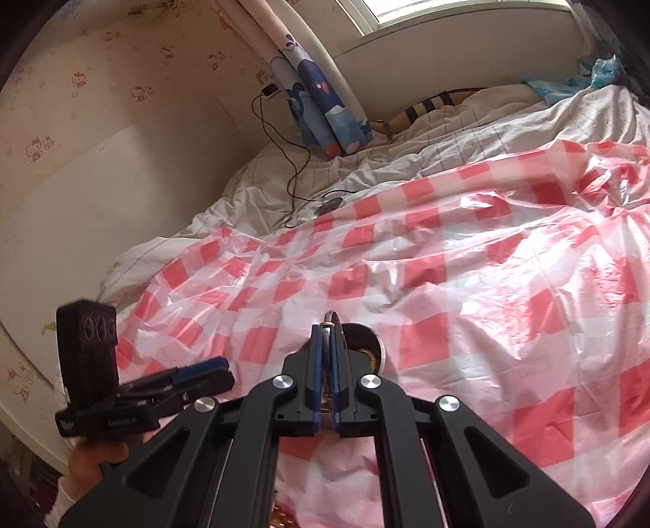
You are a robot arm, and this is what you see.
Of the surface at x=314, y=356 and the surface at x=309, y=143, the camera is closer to the surface at x=314, y=356.
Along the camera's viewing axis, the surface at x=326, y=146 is 0.782 m out.
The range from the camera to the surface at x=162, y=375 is 0.186 m.
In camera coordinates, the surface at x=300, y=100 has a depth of 0.689 m.
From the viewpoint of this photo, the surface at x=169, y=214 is 0.770 m away.
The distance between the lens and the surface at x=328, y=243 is 0.463 m.
